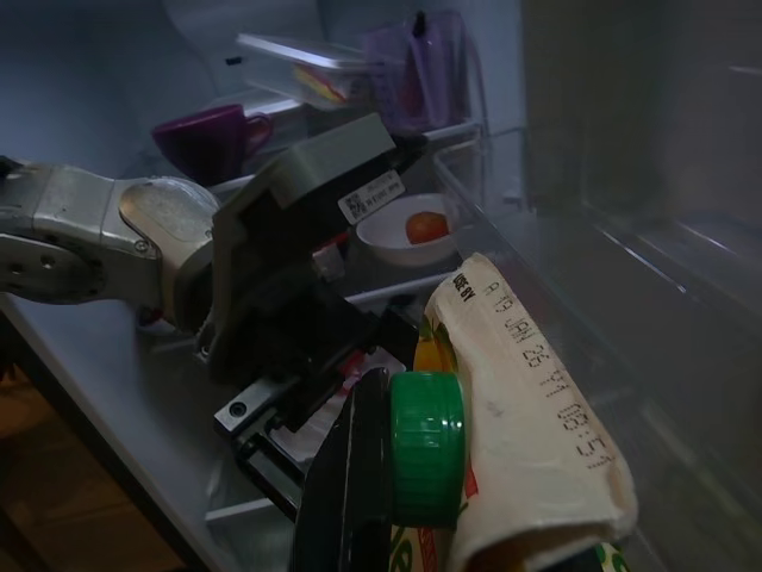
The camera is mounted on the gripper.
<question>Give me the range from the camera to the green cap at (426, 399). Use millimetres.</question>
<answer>I'd say 80 mm.</answer>
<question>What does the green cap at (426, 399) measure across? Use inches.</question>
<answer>I'd put it at 0.4 in.</answer>
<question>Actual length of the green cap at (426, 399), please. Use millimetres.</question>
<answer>Roughly 24 mm at its longest.</answer>
